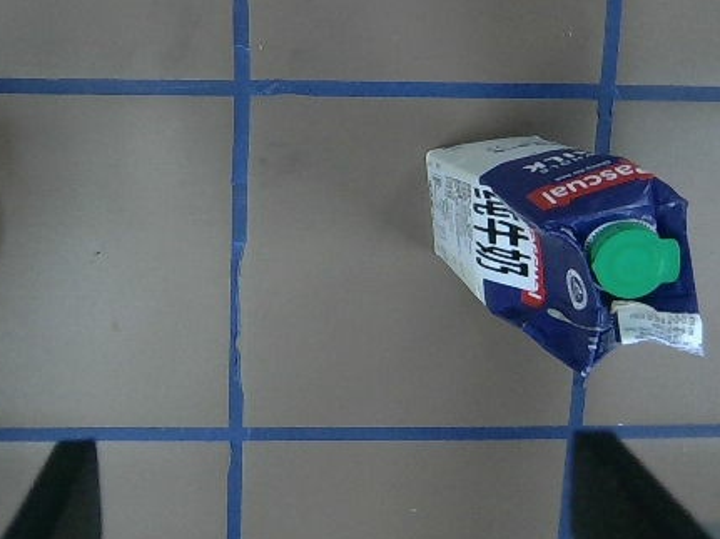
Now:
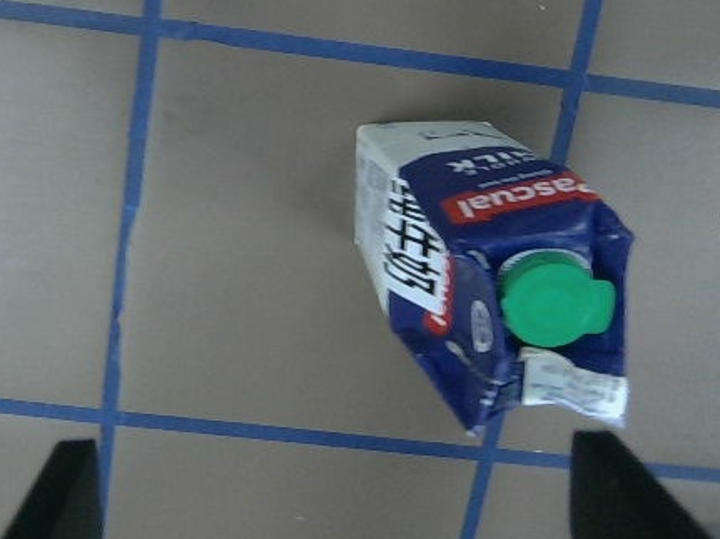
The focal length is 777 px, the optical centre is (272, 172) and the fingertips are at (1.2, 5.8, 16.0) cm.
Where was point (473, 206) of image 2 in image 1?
[555, 195]
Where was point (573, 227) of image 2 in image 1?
[638, 201]
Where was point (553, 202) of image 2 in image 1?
[618, 184]
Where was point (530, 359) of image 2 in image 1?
[620, 311]
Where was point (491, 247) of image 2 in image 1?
[577, 224]
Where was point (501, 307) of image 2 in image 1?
[592, 270]
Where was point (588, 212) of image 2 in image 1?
[648, 188]
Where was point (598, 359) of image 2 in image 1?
[675, 302]
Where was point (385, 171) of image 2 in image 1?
[465, 182]
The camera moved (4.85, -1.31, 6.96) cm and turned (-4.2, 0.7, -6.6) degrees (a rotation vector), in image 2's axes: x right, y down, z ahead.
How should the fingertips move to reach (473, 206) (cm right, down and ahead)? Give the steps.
Same point in image 1: (555, 195)
Lens distortion: small
Without the rotation = (555, 195) rotated by (4.2, -0.7, 6.6) degrees = (543, 170)
Disparity in x = 543 - 473 = 70 px
Pixels from centre = 543 - 272 = 271 px
Depth = (focal length × move right - pixels from centre × move ahead) / disparity = (777 × 4.85 - 271 × 6.96) / 70 = (3768.45 - 1886.16) / 70 = 1882.29 / 70 = 26.9 cm
Right of the camera = (x - centre x) × depth / focal length = (473 - 272) × 26.9 / 777 = 7.0 cm
Down from the camera = (y - centre y) × depth / focal length = (206 - 172) × 26.9 / 777 = 1.2 cm
From the fingertips = (right, down, depth) - fingertips = (7.0, 1.2, 26.9) - (1.2, 5.8, 16.0) = (5.8, -4.6, 10.9) cm
Between the fingers? no
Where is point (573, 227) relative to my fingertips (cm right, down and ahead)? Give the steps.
Same point in image 1: (638, 201)
Lens distortion: small
Without the rotation = (638, 201) rotated by (4.2, -0.7, 6.6) degrees = (623, 185)
Disparity in x = 623 - 573 = 50 px
Pixels from centre = 623 - 272 = 351 px
Depth = (focal length × move right - pixels from centre × move ahead) / disparity = (777 × 4.85 - 351 × 6.96) / 50 = (3768.45 - 2442.96) / 50 = 1325.49 / 50 = 26.5 cm
Right of the camera = (x - centre x) × depth / focal length = (573 - 272) × 26.5 / 777 = 10.3 cm
Down from the camera = (y - centre y) × depth / focal length = (227 - 172) × 26.5 / 777 = 1.9 cm
From the fingertips = (right, down, depth) - fingertips = (10.3, 1.9, 26.5) - (1.2, 5.8, 16.0) = (9.1, -3.9, 10.5) cm
Between the fingers? no
